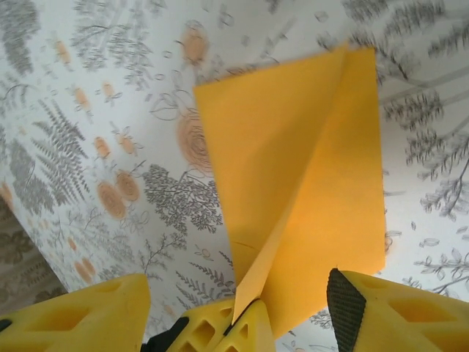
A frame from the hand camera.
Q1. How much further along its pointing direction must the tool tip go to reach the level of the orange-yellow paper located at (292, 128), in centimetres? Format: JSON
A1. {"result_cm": 6.4}

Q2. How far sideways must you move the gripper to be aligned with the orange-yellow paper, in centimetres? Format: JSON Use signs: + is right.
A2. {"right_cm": 2.6}

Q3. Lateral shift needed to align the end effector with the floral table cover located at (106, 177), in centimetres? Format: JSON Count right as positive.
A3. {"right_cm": -11.9}

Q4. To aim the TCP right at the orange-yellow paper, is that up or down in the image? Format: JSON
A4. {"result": "up"}

